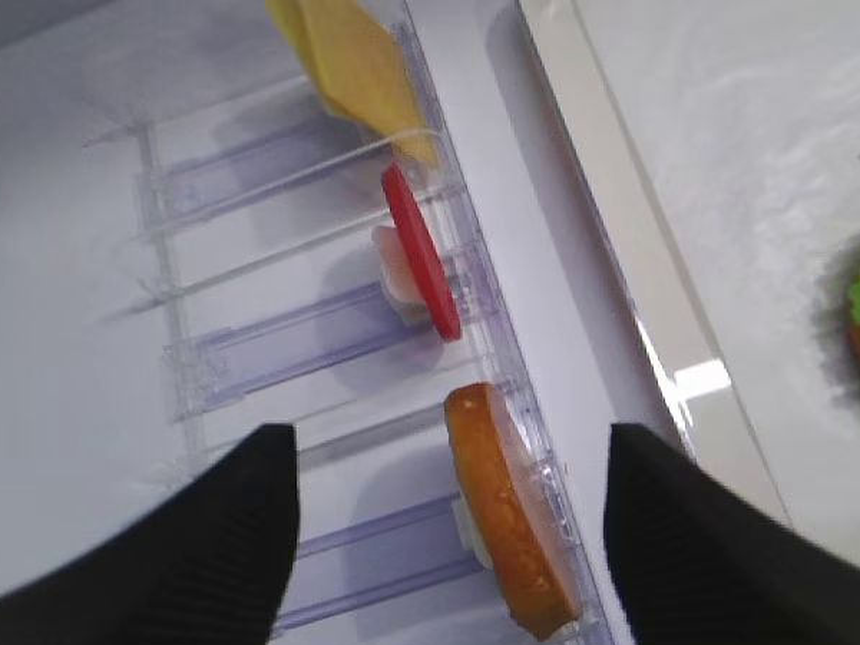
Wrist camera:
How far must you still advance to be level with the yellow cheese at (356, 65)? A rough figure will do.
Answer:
25 cm
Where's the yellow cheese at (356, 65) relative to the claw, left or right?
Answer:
Left
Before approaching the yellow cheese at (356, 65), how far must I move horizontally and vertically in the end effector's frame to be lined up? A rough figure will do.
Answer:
Left: 4 cm; up: 6 cm
